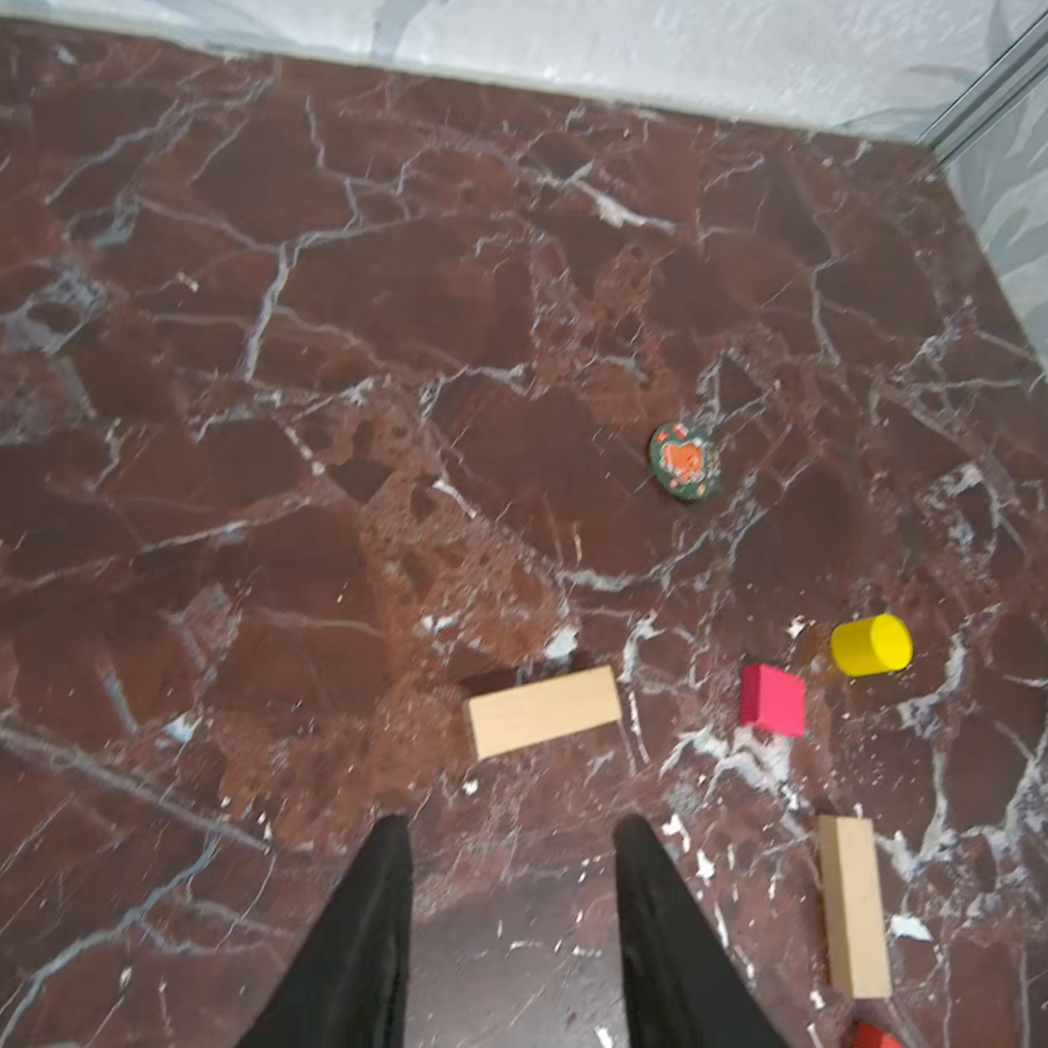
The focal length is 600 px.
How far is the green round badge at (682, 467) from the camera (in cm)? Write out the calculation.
Real span ≈ 4.7 cm
Opposite edges: (682, 423), (682, 499)
Span in the image = 499 − 423 = 76 px
Depth = focal length × real span / span in the image = 600 × 4.7 / 76 = 37.1 cm
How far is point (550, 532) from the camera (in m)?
0.33
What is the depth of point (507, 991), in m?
0.25
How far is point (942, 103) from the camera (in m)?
0.62
